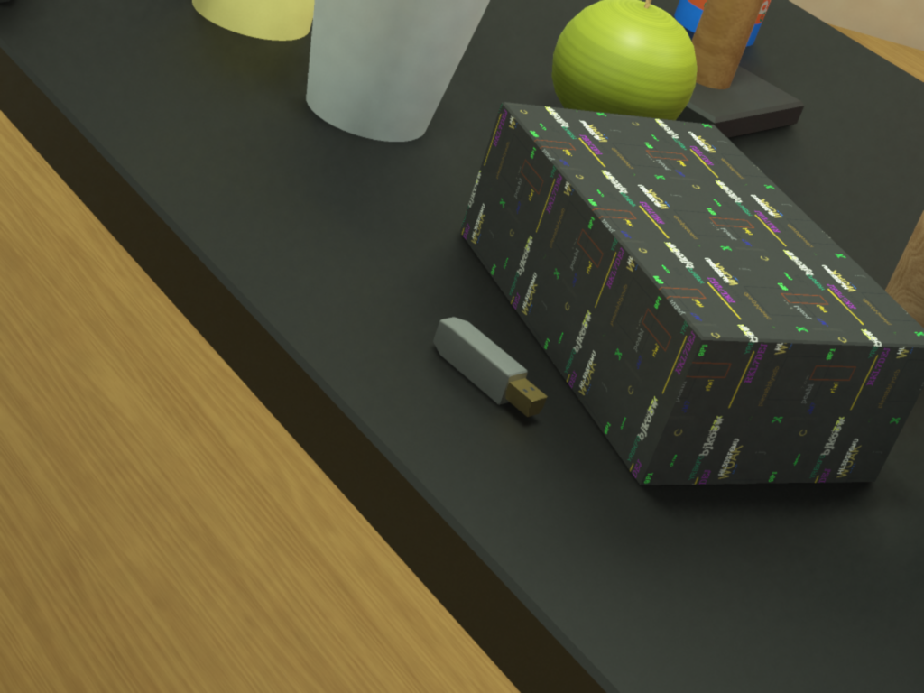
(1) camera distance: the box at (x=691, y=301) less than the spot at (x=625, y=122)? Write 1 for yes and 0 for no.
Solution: 1
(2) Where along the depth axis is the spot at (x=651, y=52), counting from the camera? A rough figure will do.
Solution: 78 centimeters
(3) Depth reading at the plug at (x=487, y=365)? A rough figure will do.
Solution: 58 centimeters
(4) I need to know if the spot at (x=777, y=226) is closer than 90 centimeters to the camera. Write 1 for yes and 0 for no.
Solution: 1
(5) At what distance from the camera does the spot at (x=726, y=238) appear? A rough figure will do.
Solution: 60 centimeters
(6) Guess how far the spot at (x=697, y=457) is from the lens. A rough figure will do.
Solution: 56 centimeters
